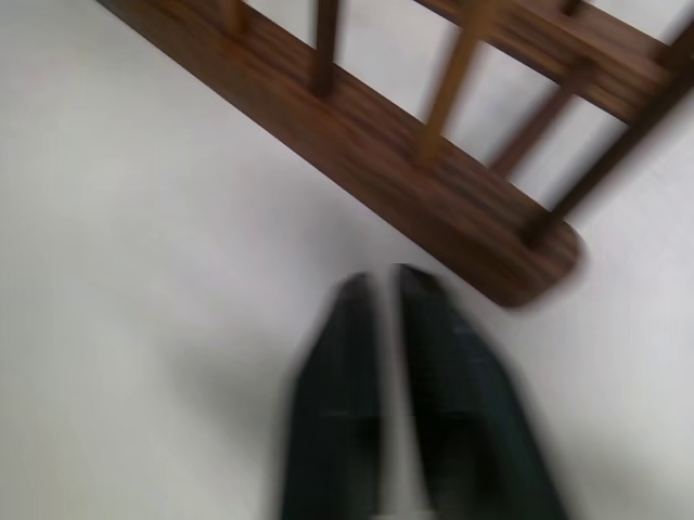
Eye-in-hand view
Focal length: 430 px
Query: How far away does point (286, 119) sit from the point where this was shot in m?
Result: 0.130 m
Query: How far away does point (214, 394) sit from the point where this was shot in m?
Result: 0.102 m
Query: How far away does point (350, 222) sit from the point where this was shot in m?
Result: 0.128 m
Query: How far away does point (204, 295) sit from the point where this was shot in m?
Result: 0.115 m
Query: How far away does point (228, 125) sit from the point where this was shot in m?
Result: 0.141 m
